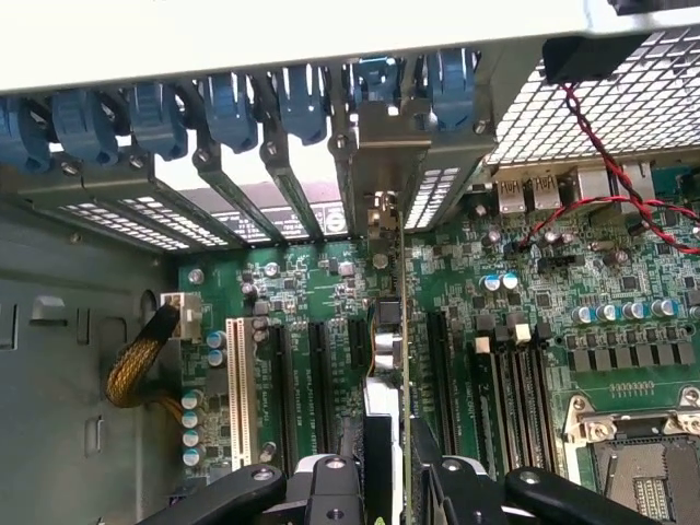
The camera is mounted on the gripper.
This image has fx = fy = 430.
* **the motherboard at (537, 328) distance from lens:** 20.7 cm
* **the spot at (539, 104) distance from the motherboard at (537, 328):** 10.8 cm
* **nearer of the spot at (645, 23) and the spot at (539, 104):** The spot at (645, 23)
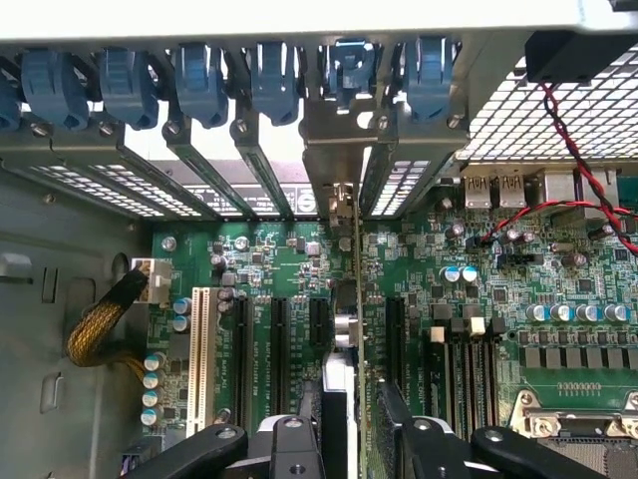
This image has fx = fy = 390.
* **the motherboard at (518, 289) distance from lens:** 21.2 cm
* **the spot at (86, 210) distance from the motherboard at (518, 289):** 22.1 cm
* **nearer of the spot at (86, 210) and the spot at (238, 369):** The spot at (86, 210)
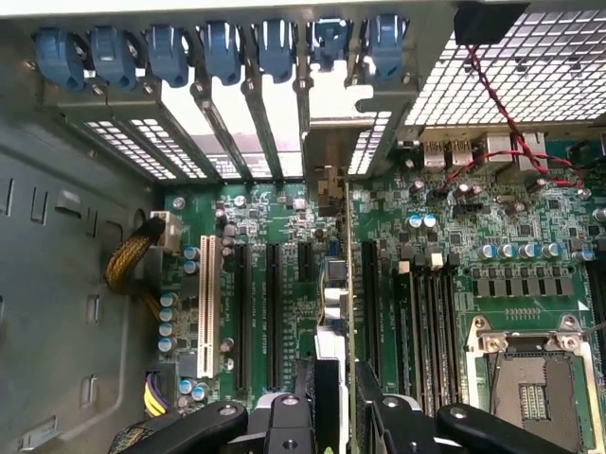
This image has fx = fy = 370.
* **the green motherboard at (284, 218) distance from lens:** 24.9 cm
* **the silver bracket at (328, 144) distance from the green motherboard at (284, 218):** 7.9 cm
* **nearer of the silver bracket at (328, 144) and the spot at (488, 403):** The silver bracket at (328, 144)
